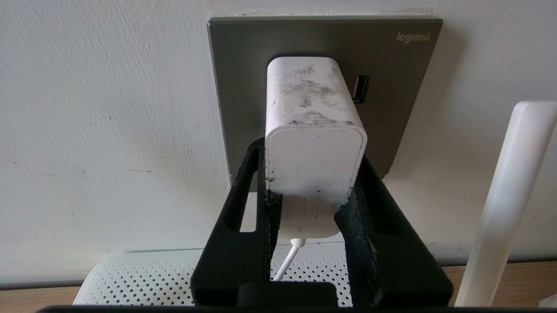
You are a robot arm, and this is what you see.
Work out how far the wall socket at pixel (380,47) is from the white adapter at pixel (316,137).
I get 53 mm.
How wide is the white adapter at pixel (316,137), for grasping purposes?
The white adapter at pixel (316,137): about 30 mm.
What's your best estimate of how long the white adapter at pixel (316,137) is?
close to 71 mm
